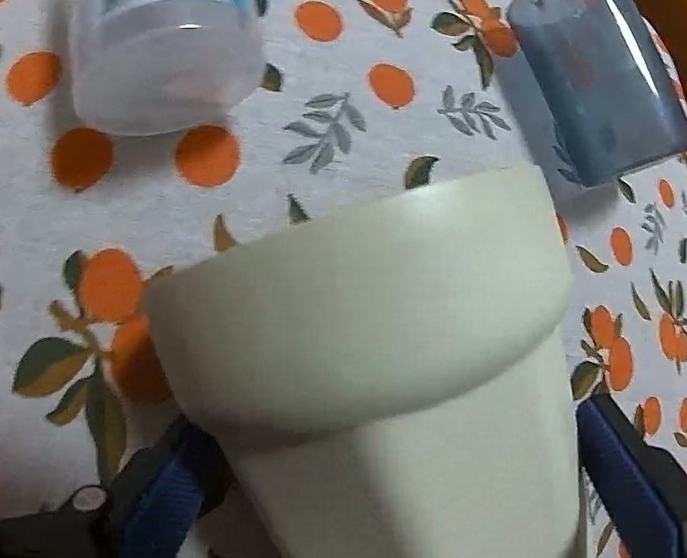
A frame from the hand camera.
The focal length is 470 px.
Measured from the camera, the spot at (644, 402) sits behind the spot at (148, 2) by 5 inches.
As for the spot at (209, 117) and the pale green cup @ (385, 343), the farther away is the spot at (209, 117).
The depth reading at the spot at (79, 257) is 5 inches.
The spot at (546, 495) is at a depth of 3 inches.
